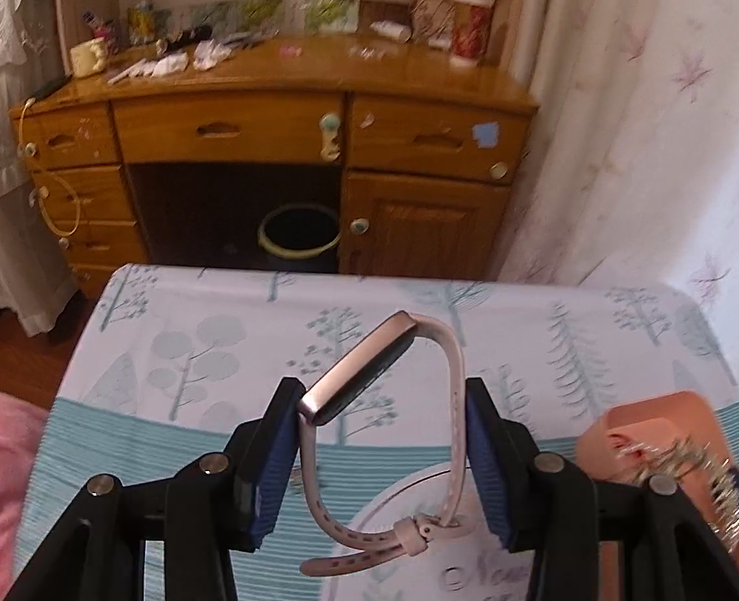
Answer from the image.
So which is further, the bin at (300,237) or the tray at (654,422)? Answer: The bin
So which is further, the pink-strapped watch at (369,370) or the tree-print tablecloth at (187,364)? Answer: The tree-print tablecloth
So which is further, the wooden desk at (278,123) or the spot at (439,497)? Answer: The wooden desk at (278,123)
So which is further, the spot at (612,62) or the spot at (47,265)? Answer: The spot at (47,265)
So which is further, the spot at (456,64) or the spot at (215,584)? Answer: The spot at (456,64)
